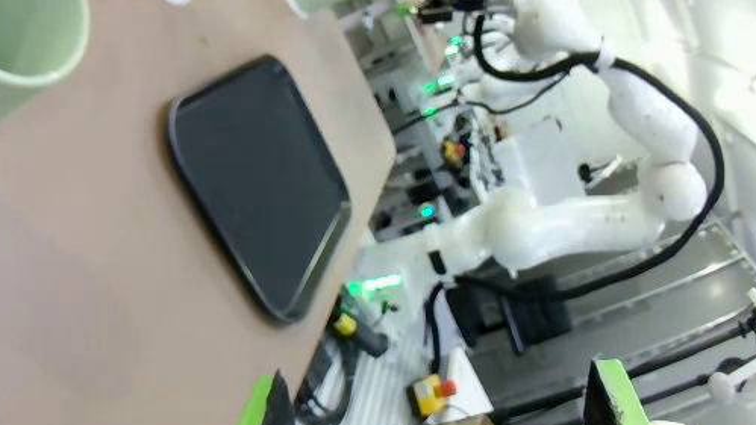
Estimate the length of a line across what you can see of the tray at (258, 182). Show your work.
Actual span: about 26.3 cm
Edge pixels: (212, 83), (319, 282)
Span in the image = sqrt((319 - 212)^2 + (282 - 83)^2) = 226 px
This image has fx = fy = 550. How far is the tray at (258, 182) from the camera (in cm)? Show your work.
Depth = focal length * actual span / span in the image = 550 * 26.3 / 226 = 64.0 cm
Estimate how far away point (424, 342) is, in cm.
135.3
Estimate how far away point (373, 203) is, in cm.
94.8
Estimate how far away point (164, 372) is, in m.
0.380
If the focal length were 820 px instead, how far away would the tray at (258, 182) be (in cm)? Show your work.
Depth = focal length * actual span / span in the image = 820 * 26.3 / 226 = 95.4 cm
